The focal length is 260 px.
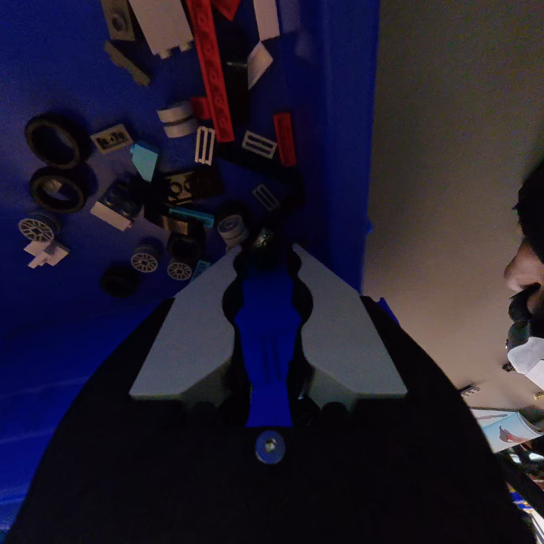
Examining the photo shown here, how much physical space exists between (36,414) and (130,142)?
163mm

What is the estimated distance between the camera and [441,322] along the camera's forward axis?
255mm

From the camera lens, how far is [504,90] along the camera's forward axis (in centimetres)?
12.6

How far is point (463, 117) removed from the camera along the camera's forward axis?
132mm

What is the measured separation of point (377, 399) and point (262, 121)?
0.12m

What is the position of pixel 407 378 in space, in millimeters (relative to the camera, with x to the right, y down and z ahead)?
(36, 28, 67)

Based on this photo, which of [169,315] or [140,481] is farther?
[169,315]

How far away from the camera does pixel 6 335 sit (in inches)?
7.47

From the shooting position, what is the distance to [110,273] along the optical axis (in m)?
0.16

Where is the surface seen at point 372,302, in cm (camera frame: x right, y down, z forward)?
(3.6, 1.1, 9.3)

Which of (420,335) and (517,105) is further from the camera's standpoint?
(420,335)

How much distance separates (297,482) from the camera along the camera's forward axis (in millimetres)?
45

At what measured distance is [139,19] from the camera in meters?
0.09

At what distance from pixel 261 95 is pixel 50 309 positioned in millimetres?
197

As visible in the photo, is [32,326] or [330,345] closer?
[330,345]

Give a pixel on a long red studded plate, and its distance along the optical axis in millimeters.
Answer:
[210, 56], 98 millimeters

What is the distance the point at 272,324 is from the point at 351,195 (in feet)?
0.29

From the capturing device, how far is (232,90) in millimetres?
107
